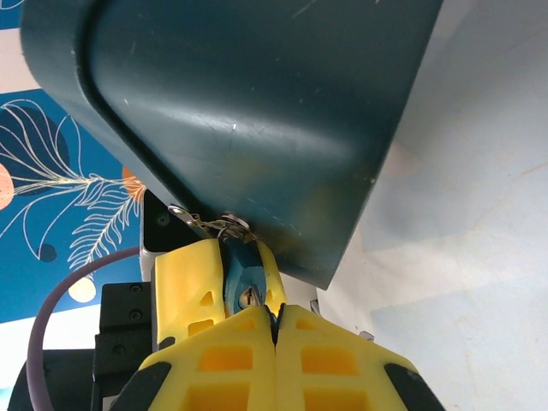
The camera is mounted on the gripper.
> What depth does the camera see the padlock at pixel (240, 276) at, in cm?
I'd say 11.0 centimetres.
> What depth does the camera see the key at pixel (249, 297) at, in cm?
I'd say 11.5 centimetres.
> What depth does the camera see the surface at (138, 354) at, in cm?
I'd say 16.3 centimetres.
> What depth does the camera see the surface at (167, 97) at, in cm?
I'd say 6.9 centimetres.
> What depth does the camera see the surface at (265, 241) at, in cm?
I'd say 13.0 centimetres.
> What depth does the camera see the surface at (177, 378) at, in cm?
I'd say 6.0 centimetres.
